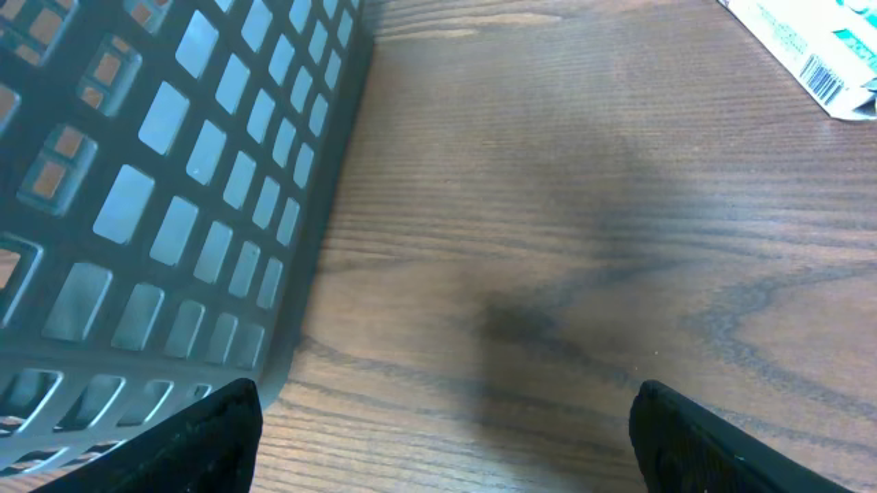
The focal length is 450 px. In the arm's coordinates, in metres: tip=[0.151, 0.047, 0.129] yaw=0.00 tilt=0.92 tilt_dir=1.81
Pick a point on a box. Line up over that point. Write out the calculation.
Box: pixel (817, 33)
Where the gripper would land: (523, 429)
Error right in the image ≈ 0.166 m
Error up in the image ≈ 0.185 m
Image right, in the arm's axes = (cos(yaw), sin(yaw)) = (cos(0.00), sin(0.00)) = (1.000, 0.000)
Image up, in the arm's axes = (-sin(yaw), cos(yaw)) = (0.000, 1.000)
Move = error right × image right + error up × image up = 0.166 × (1.000, 0.000) + 0.185 × (0.000, 1.000) = (0.166, 0.185) m
New position = tip + move = (0.151, 0.047) + (0.166, 0.185) = (0.317, 0.232) m
Length of the move = √(0.166² + 0.185²) = 0.249 m
Lined up before the move (within 0.02 m)? 0.249 ≥ 0.02, so no
